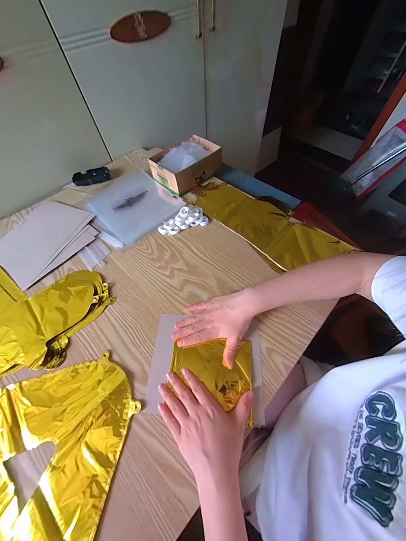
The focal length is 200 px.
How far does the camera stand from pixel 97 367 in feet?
1.168

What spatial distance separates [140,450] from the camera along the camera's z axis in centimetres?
29.6

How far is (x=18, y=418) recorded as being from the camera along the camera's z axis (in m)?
0.322

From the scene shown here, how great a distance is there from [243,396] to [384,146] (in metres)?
2.408

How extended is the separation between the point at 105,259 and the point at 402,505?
563mm

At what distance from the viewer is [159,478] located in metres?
0.279

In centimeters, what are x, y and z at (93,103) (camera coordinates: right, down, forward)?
(-49.0, -74.4, 88.3)

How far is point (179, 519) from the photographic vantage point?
0.842 feet

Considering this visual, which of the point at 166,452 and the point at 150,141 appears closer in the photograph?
the point at 166,452

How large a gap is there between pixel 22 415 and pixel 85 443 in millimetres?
121

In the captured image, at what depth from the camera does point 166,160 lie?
577 mm

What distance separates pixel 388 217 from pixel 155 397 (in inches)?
86.06

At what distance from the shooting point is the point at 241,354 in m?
0.355

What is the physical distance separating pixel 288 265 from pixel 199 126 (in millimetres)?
833

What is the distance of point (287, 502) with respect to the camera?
31.9cm

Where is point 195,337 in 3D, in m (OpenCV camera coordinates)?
(-0.014, 0.122, 0.361)

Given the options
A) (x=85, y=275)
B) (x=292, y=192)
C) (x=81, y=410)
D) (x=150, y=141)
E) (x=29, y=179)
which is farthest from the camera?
(x=292, y=192)

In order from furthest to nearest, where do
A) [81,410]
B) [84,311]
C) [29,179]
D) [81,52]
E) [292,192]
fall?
1. [292,192]
2. [81,52]
3. [29,179]
4. [84,311]
5. [81,410]

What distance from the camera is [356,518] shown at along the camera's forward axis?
0.188 meters

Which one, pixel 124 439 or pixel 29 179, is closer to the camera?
pixel 124 439

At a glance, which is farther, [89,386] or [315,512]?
[89,386]

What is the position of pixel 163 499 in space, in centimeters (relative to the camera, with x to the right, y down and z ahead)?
(-5.4, 31.0, 26.8)

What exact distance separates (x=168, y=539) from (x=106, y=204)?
2.194 ft
